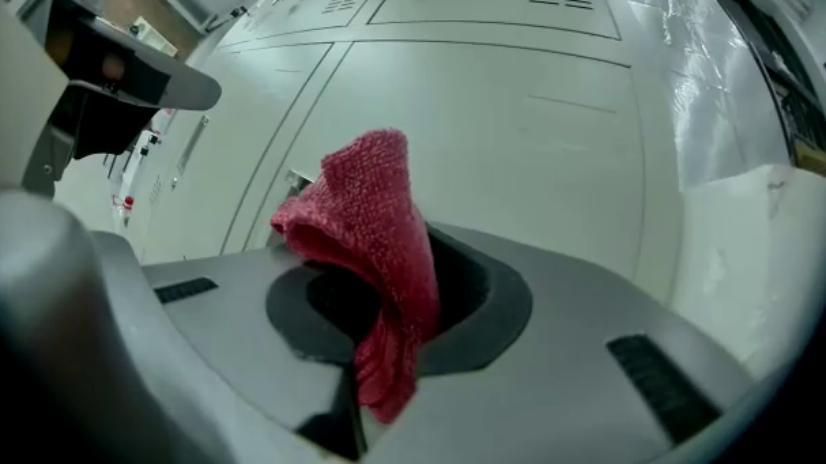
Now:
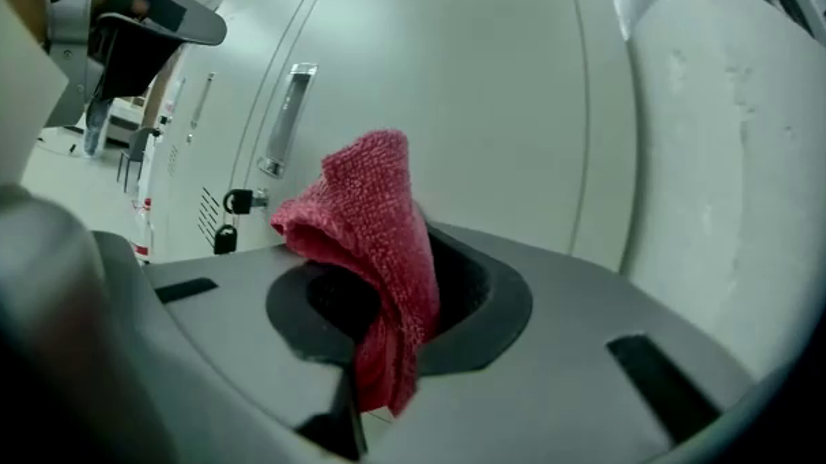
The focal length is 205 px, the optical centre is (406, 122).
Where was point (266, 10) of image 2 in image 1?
[273, 62]
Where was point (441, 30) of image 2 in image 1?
[493, 193]
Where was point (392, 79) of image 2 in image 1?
hidden
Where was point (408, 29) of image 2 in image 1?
[450, 177]
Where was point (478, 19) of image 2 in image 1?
[541, 186]
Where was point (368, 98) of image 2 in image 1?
hidden
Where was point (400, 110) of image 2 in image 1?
hidden
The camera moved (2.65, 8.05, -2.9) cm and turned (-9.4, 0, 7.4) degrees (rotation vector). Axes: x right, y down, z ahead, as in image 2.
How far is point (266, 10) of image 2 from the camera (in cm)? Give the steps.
In image 1: (273, 62)
Lens distortion: too large to triangulate
Estimated depth ≈ 27.3 cm
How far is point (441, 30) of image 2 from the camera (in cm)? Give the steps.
In image 1: (493, 193)
Lens distortion: small
Corrected for the turn = (493, 193) rotated by (9.4, 0, -7.4) degrees = (496, 146)
Shift in y = 146 - 30 = 116 px
Pixels from centre = 146 - 122 = 24 px
Depth = (focal length · move down - pixels from centre · move ahead) / shift = (205 · 8.05 - 24 · (-2.9)) / 116 = (1650.25 - (-69.6)) / 116 = 1719.85 / 116 = 14.8 cm
